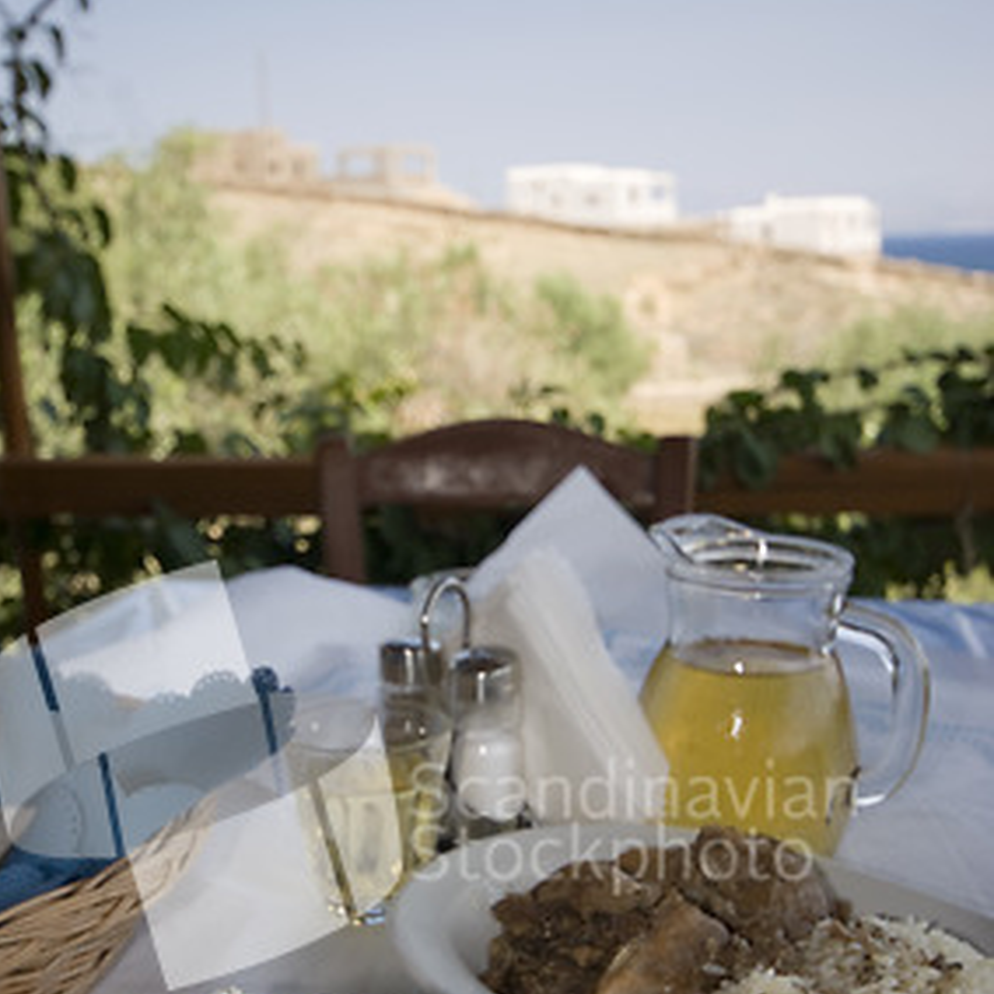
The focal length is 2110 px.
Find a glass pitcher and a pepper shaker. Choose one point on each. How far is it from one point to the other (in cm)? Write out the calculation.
Glass pitcher: pixel (771, 684), depth ~ 88.2 cm
Pepper shaker: pixel (488, 743), depth ~ 90.6 cm
Offset in the image plane ~ 12.0 cm
Depth offset = 90.6 - 88.2 = 2.4 cm
Total distance = sqrt(offset in the image plane**2 + depth offset**2) = sqrt(12.0**2 + 2.4**2) = 12.2 cm
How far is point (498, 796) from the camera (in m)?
0.916
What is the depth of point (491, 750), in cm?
90.7
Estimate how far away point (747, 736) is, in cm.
88.7
